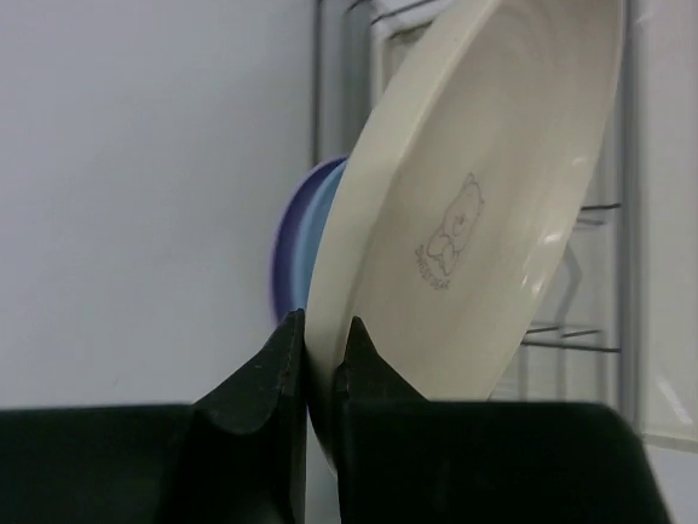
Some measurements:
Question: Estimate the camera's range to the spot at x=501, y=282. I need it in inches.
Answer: About 9.0 in.

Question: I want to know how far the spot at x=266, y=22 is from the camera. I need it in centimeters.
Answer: About 55.9 cm.

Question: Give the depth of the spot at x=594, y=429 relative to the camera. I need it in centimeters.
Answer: About 3.3 cm.

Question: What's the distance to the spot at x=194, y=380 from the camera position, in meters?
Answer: About 0.468 m.

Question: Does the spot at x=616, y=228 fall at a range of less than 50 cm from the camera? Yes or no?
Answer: Yes.

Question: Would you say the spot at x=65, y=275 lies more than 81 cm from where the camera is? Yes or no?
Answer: No.

